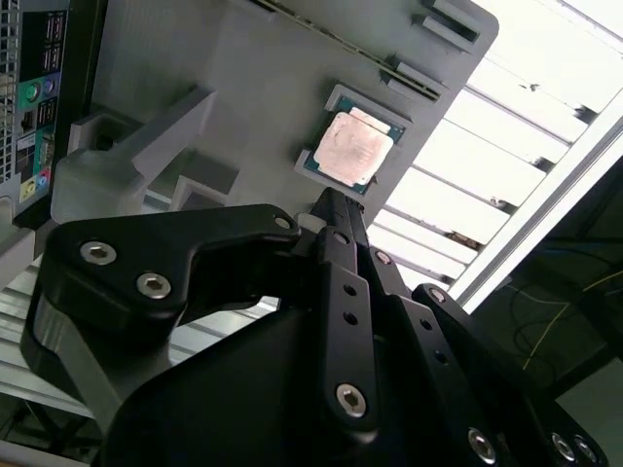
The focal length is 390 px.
Distance of pixel (549, 309) from the lens?
1383 millimetres

Pixel (81, 440): more than 820 millimetres from the lens or not? (yes/no)
yes

If you measured from the camera, would pixel (389, 196) or pixel (411, 66) be closer?
pixel (411, 66)

When you look at this photo, can you tell me which of the two, pixel (519, 103) or pixel (601, 328), is positioned farther away from the camera that took it?
pixel (601, 328)

i need the depth for pixel (169, 173)
288 millimetres

I'm wondering how far pixel (411, 66) is from pixel (519, 103).
81 millimetres

